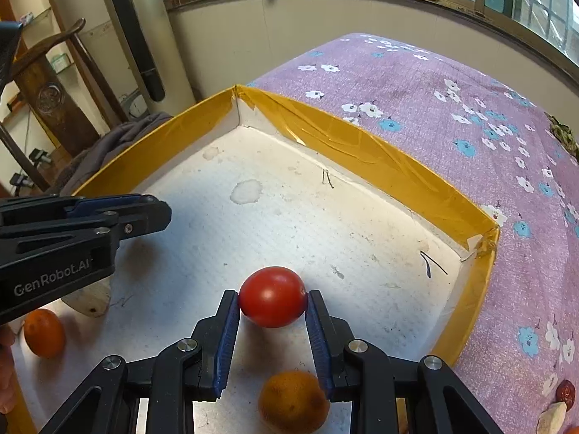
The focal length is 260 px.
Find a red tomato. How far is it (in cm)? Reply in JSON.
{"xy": [273, 302], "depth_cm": 10.5}
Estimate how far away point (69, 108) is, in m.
0.523
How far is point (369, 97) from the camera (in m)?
0.242
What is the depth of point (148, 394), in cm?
6.2
